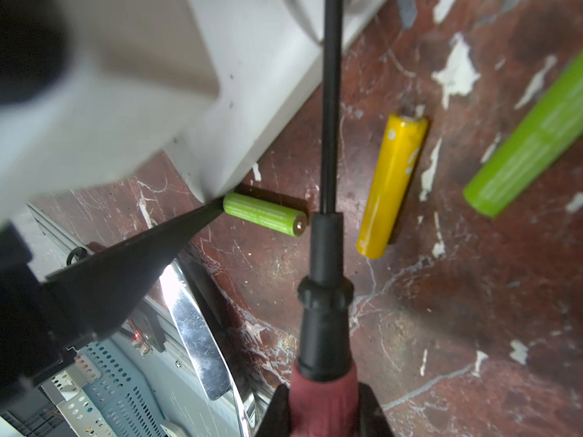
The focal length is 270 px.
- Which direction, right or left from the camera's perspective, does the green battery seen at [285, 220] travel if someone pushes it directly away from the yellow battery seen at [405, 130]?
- left
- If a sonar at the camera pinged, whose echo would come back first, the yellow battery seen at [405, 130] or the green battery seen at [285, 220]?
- the yellow battery
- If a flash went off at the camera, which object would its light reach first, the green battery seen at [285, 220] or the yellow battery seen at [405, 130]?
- the yellow battery
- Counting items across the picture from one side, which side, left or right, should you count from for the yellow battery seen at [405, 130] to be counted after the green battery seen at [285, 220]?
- left
